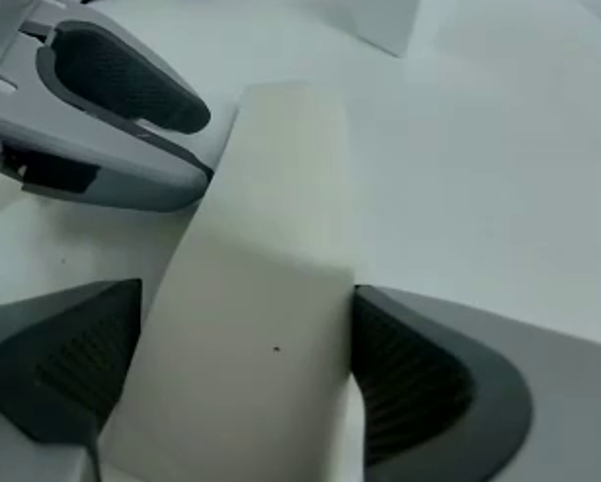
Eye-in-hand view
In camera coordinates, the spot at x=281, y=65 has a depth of 19.0 cm.
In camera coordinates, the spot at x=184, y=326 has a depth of 8.7 cm.
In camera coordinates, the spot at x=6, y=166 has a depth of 7.1 cm.
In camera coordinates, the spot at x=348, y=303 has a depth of 9.7 cm.
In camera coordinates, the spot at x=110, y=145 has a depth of 8.3 cm.
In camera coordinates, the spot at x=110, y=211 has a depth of 13.4 cm.
